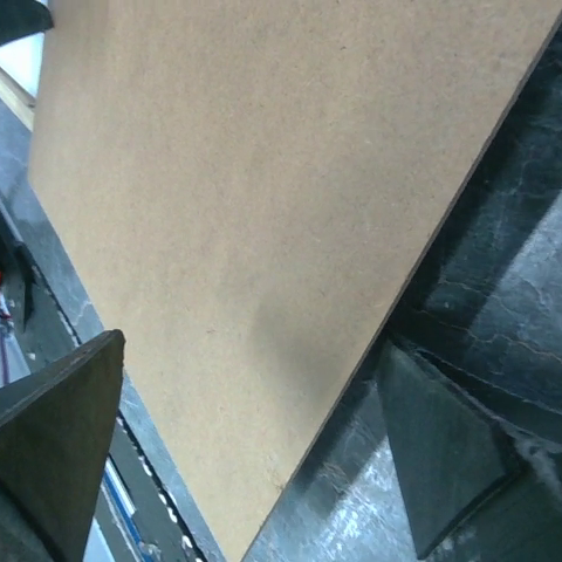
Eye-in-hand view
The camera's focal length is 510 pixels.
* **the brown board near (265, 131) depth (from camera) (cm):** 16.6
* **the brown board lateral offset from the gripper axis (cm; use signs: + is right):** 0.5
